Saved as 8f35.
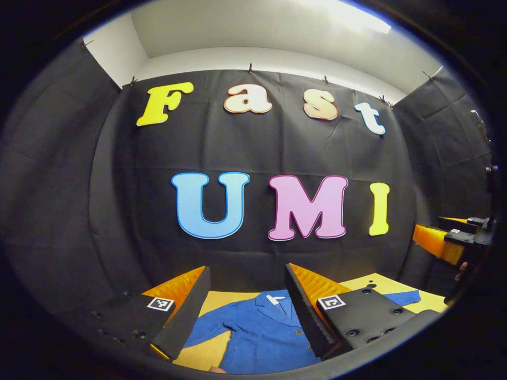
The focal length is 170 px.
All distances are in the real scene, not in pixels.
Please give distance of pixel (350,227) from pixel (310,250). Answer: 0.23 metres.
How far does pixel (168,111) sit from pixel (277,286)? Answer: 1.11 metres.
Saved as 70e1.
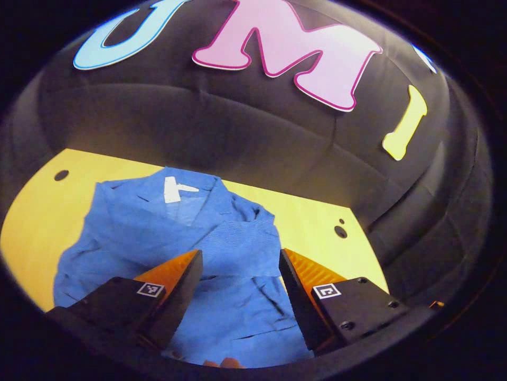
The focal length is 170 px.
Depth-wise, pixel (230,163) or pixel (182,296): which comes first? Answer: Pixel (182,296).
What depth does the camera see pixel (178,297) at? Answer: 0.08 metres.
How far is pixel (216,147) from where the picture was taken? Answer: 0.37 metres.
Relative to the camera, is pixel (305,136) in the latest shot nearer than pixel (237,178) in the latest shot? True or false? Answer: True.
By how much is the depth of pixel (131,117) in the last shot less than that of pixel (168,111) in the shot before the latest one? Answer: 0.42 metres.
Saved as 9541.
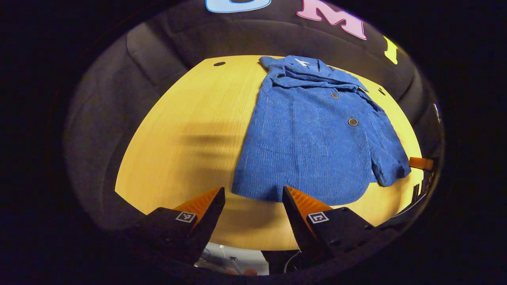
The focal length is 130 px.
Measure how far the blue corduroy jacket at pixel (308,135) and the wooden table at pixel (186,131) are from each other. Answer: 0.24 metres.
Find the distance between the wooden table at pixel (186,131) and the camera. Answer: 0.24 metres.
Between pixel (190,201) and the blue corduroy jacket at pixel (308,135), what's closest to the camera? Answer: Pixel (190,201).
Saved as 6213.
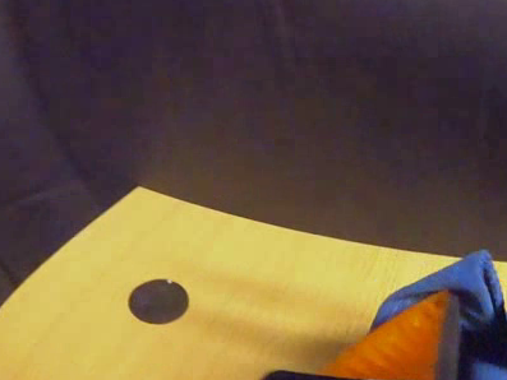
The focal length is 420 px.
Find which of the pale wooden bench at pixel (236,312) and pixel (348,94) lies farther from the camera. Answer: The pale wooden bench at pixel (236,312).
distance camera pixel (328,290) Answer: 0.33 metres.
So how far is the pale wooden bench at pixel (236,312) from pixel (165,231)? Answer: 0.14 metres.
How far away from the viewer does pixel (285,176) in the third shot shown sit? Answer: 0.18 metres.
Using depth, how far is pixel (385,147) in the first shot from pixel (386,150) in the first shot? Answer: 0.02 metres.
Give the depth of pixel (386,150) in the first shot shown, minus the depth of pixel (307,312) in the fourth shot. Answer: 0.38 metres.
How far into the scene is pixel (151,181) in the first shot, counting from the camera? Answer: 0.68 metres.
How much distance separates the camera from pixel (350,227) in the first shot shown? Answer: 0.67 metres.
